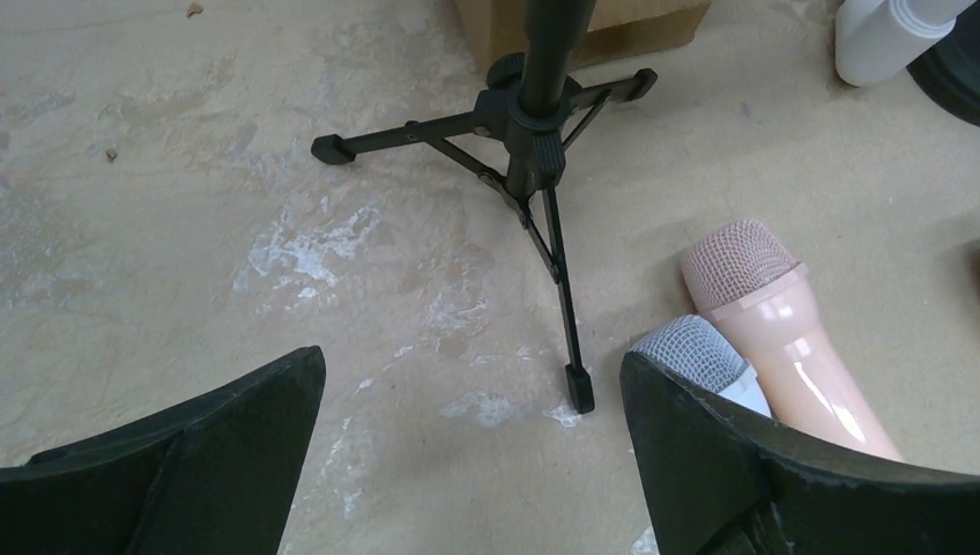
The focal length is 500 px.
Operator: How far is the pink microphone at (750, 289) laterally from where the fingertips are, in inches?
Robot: About 4.5 in right.
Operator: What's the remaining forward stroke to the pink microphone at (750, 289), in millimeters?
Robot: It's 54 mm.
